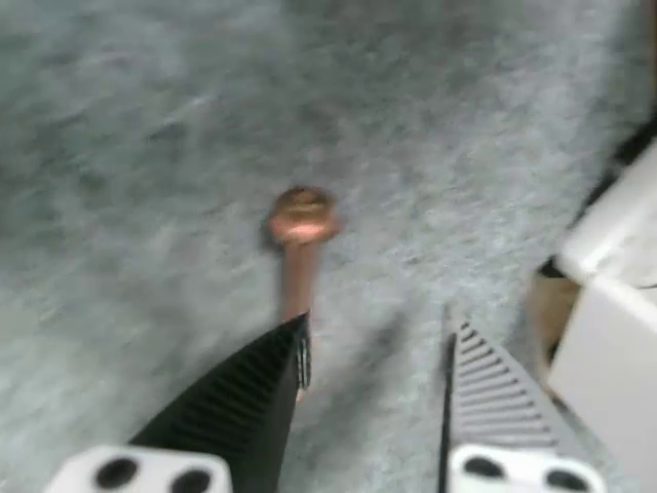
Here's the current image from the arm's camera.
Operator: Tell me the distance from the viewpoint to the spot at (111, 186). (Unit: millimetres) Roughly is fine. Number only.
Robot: 129
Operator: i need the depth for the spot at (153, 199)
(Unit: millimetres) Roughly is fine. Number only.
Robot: 132
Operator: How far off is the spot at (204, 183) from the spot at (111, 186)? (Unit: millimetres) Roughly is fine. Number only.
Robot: 25
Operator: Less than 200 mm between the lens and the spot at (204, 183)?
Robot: Yes
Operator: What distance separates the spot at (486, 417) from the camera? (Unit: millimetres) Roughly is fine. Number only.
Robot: 89
